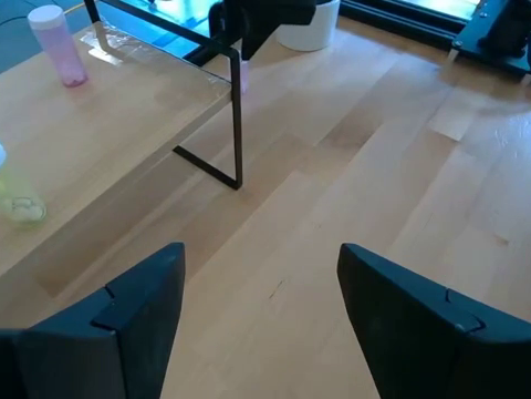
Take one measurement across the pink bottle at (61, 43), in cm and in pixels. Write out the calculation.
Physical size ≈ 2.5 cm
Opposite edges: (46, 52), (72, 38)
Size in the image = √((72 − 46)² + (52 − 38)²) = 30 px
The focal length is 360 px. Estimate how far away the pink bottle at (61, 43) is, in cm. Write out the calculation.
Depth = focal length × physical size / size in the image = 360 × 2.5 / 30 = 30.0 cm
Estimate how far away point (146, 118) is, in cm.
29.7
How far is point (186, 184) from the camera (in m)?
0.443
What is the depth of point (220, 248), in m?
0.389
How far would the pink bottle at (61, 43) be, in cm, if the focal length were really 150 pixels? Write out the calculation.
Depth = focal length × physical size / size in the image = 150 × 2.5 / 30 = 12.5 cm
